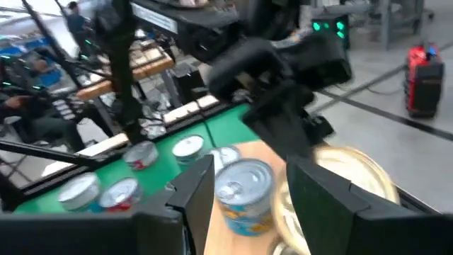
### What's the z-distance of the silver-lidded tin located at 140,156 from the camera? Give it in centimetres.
62 cm.

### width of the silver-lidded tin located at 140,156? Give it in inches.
3 in.

